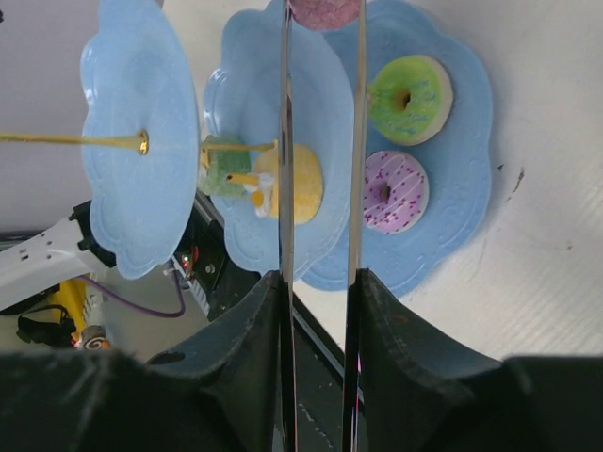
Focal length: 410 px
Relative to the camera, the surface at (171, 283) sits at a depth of 0.67 m.
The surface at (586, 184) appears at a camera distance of 0.25 m.
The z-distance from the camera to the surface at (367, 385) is 0.10 m.
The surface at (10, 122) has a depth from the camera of 0.67 m.
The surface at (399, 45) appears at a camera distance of 0.33 m.
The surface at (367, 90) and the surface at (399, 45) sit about 0.05 m from each other.
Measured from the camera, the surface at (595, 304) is 0.25 m away.
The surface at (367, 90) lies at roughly 0.32 m from the camera.
